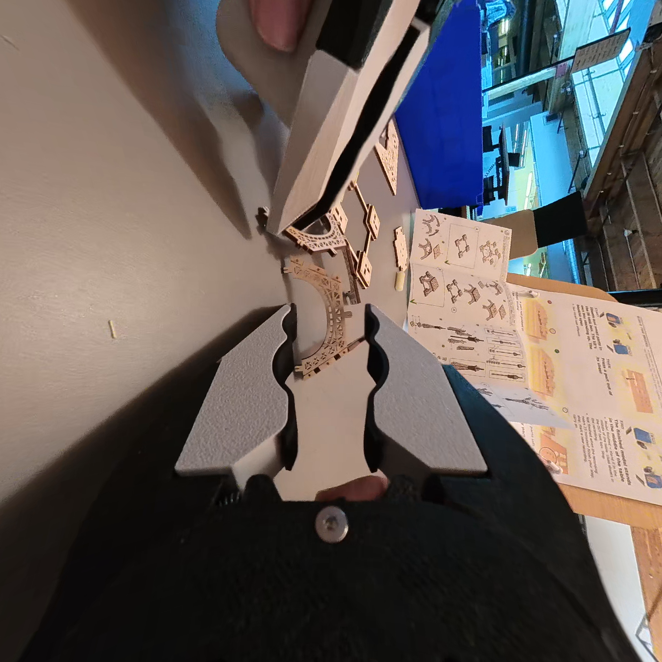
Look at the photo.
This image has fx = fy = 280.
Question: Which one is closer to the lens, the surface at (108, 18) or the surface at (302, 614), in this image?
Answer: The closer one is the surface at (302, 614).

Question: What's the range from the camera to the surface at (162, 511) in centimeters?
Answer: Around 5.5 cm.

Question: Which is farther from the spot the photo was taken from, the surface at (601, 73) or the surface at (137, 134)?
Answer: It's the surface at (601, 73).

